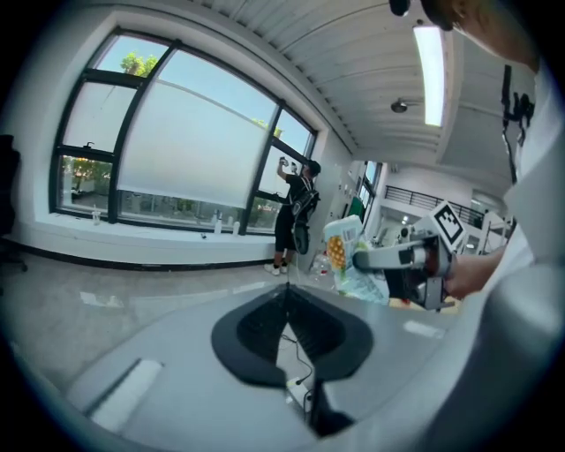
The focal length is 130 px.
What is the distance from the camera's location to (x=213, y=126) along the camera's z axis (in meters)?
1.20

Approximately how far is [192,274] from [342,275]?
1.57 metres

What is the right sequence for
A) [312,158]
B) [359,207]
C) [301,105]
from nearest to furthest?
1. [301,105]
2. [312,158]
3. [359,207]

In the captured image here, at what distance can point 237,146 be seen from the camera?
57.71 inches

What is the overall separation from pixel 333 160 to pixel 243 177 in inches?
67.33

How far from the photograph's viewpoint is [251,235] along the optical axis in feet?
6.39

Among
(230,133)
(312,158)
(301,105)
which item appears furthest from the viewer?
(312,158)

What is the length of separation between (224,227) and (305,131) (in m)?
2.08

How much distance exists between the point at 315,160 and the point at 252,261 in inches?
76.00

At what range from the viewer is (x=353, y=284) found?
16.5 cm

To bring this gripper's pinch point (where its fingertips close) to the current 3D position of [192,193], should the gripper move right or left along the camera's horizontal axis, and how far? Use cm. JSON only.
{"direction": "left", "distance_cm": 103.8}

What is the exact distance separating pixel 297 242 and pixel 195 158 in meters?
1.61

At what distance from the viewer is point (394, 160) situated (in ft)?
6.78

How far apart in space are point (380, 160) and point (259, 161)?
2504 mm

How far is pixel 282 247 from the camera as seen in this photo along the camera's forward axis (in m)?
1.80

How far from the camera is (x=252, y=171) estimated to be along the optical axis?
171.4cm

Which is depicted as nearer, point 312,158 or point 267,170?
point 267,170

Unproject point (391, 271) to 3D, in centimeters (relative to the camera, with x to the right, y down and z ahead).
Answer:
(15.6, 7.2, 15.6)

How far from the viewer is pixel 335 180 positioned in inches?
72.88

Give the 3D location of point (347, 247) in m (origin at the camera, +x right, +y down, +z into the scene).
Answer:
(0.084, 0.034, 0.165)

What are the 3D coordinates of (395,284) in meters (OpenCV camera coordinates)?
(0.166, 0.094, 0.154)

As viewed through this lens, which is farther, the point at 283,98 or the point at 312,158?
the point at 312,158

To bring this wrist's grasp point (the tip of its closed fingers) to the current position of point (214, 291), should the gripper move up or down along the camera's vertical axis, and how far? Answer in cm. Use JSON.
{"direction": "down", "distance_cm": 63.0}

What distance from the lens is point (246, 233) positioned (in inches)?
74.83

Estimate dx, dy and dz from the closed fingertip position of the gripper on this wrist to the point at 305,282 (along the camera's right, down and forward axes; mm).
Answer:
(289, 810, 1660)

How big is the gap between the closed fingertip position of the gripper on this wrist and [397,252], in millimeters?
136

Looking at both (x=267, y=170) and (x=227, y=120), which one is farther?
(x=267, y=170)
